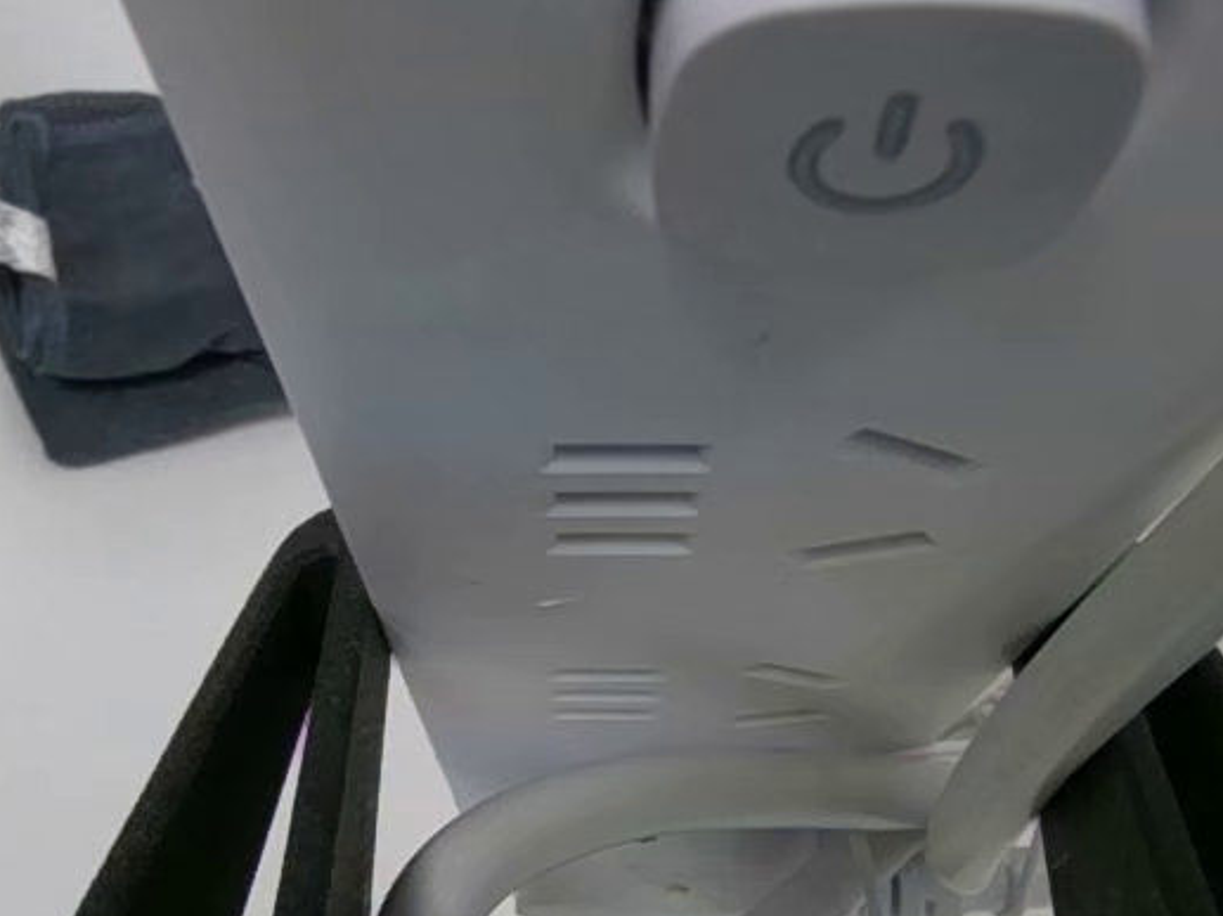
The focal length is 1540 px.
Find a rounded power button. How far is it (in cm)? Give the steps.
Pixel: (897, 27)
Opposite edges: (651, 81), (1143, 81)
Span in pixels = 1143 − 651 = 492 px
True span ≈ 1.8 cm
Distance = focal length × true span / span in pixels = 1540 × 1.8 / 492 = 5.6 cm
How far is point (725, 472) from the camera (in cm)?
8.9
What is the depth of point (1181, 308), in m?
0.07
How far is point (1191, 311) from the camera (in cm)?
7.3
